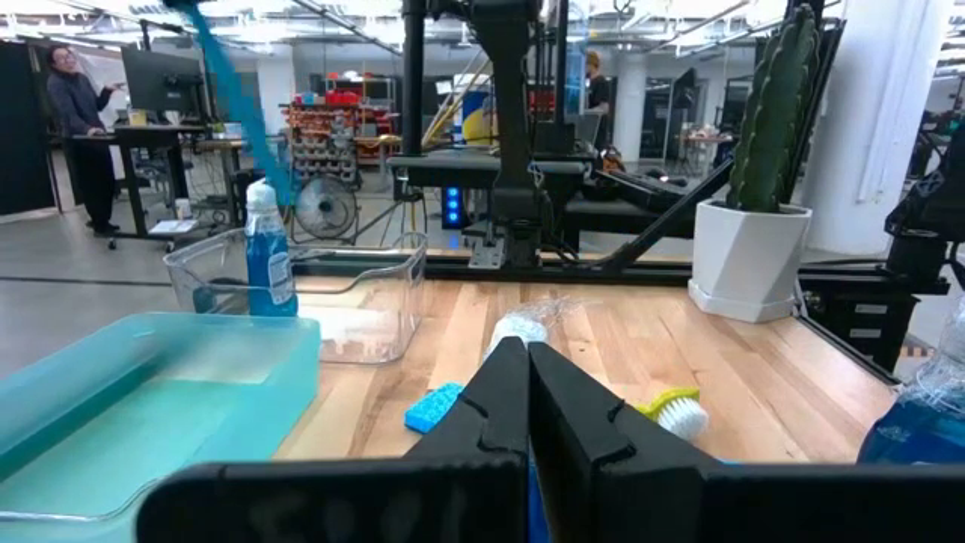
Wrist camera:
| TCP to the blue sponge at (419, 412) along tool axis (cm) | 27.0 |
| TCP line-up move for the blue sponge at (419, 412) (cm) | left: 7.1, down: 20.9 |
